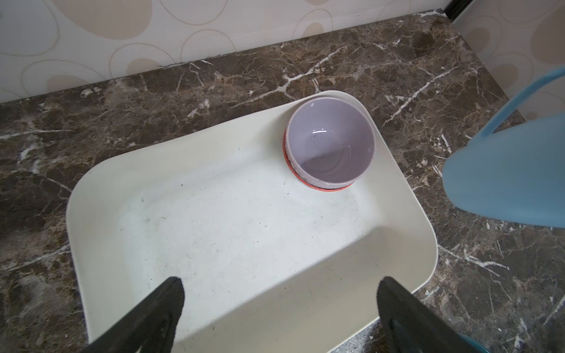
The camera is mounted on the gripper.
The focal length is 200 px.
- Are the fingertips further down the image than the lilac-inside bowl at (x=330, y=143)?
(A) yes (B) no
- A
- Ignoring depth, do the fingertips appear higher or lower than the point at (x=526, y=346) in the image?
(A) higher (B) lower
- A
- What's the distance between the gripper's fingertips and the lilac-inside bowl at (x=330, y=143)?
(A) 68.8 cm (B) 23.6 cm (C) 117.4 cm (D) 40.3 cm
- B
